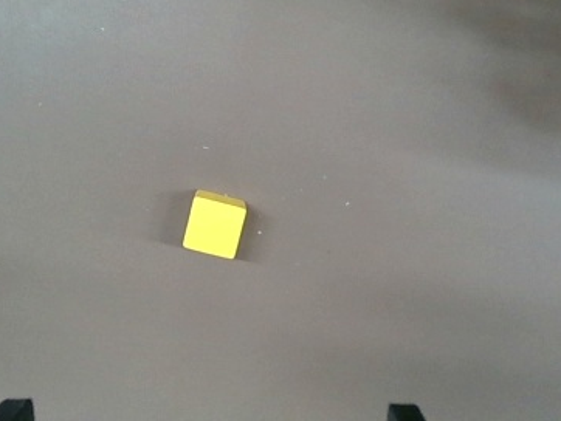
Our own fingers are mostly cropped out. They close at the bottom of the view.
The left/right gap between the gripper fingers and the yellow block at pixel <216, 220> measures 2.3 cm left.
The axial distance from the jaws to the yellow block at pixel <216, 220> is 39.2 cm.
